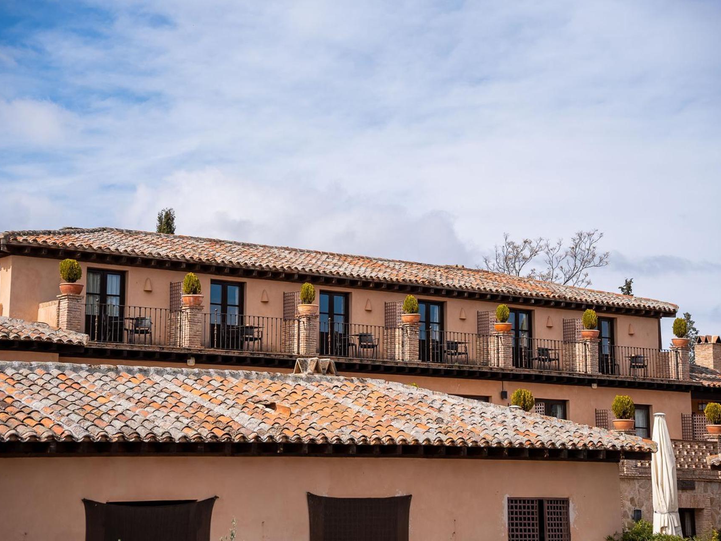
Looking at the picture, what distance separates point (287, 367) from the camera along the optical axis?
32155 mm

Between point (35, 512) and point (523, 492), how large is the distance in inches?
333

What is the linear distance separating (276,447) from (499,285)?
22.2m

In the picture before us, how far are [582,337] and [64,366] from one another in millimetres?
23283

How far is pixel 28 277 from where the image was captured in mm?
29479

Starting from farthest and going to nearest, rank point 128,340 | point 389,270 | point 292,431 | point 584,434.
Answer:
point 389,270 → point 128,340 → point 584,434 → point 292,431

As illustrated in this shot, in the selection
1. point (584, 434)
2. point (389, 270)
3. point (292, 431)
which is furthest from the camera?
point (389, 270)

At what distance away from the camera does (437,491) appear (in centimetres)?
1864

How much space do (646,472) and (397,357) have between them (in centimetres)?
811

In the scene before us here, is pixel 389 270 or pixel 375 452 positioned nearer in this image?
pixel 375 452

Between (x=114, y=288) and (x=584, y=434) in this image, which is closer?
(x=584, y=434)

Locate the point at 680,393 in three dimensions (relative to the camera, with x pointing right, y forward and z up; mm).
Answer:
(11516, 39882, -4420)

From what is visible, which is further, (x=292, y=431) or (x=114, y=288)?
(x=114, y=288)

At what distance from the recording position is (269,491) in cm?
1719

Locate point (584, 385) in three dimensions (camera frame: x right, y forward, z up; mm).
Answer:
(7641, 37723, -3922)

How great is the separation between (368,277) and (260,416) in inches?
667

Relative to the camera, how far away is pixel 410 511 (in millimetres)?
18282

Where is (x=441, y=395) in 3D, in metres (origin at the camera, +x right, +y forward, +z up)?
(1.61, 22.09, -2.50)

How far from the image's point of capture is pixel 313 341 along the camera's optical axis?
32.6 metres

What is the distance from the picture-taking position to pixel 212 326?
32310 mm

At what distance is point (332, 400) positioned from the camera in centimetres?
1969

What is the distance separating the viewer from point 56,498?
51.4 feet

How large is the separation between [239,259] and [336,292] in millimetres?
3646
